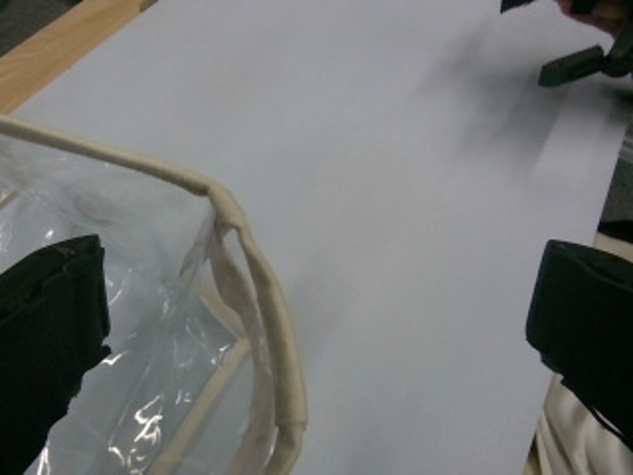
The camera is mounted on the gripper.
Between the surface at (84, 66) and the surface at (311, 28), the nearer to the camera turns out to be the surface at (84, 66).
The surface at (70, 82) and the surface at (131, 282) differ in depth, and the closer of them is the surface at (131, 282).
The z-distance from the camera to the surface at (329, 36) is 18.6 inches.
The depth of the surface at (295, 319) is 12.3 inches.
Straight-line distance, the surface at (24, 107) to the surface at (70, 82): 1.9 inches.
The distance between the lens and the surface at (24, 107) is 14.9 inches.
